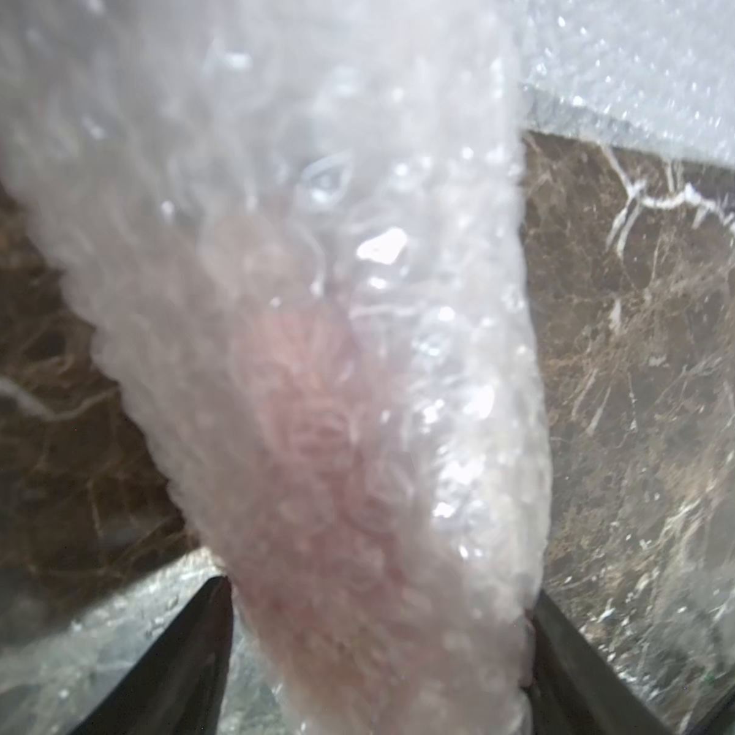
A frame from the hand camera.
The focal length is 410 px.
For the fingers to point right at the bubble wrap near (671, 78), the wrist-cam view says move up.
The bubble wrap near (671, 78) lies to the gripper's right.
The camera sees the bubble wrap near (671, 78) at a depth of sixteen centimetres.
